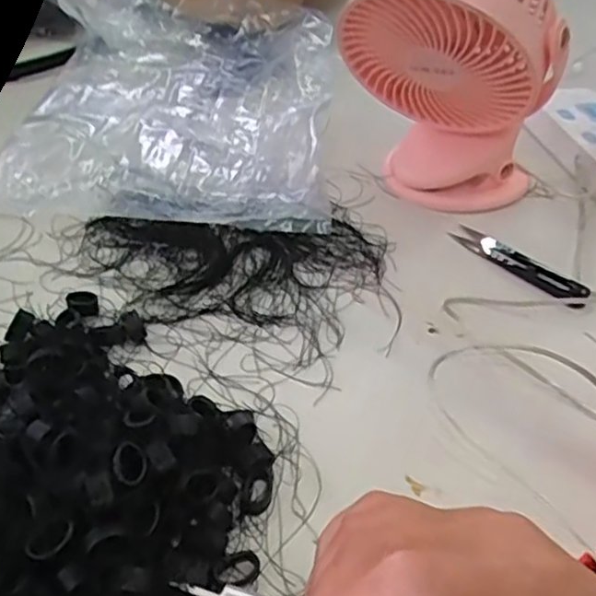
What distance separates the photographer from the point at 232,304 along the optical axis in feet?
1.383

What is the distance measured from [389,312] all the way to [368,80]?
18.4cm

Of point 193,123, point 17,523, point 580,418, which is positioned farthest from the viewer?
point 193,123

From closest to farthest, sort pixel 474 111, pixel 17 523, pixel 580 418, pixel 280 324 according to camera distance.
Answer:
pixel 17 523 < pixel 580 418 < pixel 280 324 < pixel 474 111

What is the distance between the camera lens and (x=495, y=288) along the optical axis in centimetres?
44.2

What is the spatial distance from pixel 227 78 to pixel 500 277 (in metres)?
0.314

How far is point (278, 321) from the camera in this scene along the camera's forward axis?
1.363ft

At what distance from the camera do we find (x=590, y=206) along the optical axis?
0.509 meters

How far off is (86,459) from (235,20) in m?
0.492

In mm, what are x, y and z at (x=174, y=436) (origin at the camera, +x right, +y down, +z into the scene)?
(-57, 63, 312)

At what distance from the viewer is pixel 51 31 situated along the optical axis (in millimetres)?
643

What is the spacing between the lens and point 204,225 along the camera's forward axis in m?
0.451

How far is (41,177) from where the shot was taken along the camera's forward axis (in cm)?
46.6

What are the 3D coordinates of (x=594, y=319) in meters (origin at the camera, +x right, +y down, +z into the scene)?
(0.186, 0.013, 0.427)

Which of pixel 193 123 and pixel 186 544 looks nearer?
pixel 186 544

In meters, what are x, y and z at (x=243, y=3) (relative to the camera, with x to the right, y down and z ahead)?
(-0.053, -0.287, 0.653)

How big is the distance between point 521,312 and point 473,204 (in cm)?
11.7

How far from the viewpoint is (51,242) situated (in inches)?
17.70

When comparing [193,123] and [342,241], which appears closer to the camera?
[342,241]

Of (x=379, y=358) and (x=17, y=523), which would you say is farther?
(x=379, y=358)

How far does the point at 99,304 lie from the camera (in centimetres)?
41.5

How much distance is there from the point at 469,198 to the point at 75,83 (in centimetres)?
33.6

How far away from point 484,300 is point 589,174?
0.165 metres
